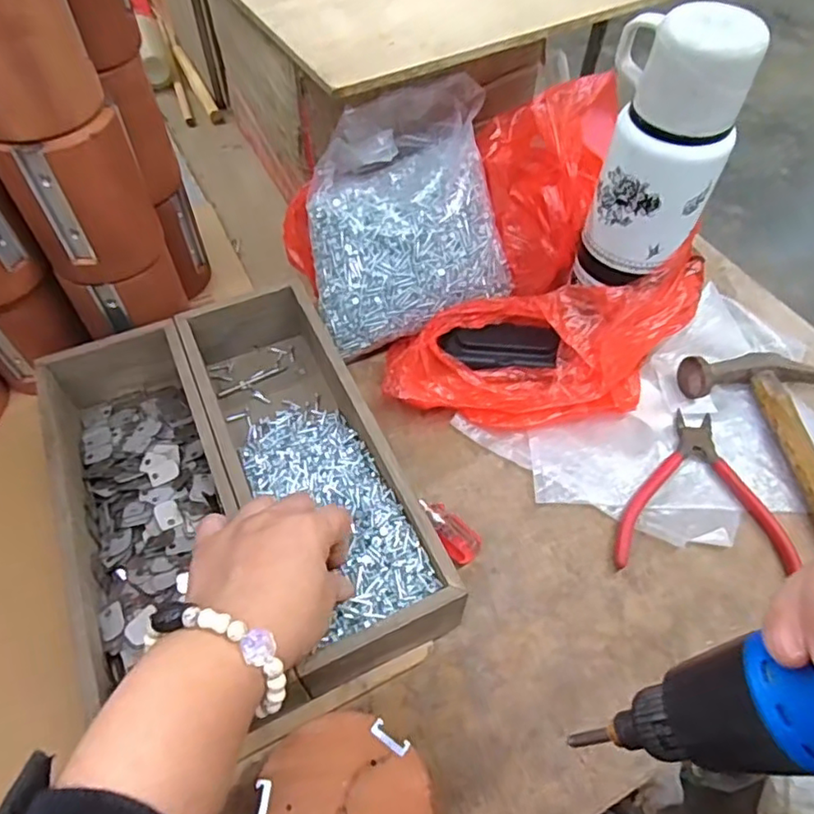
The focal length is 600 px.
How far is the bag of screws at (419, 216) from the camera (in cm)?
49.7
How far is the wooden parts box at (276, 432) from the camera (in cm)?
39.7
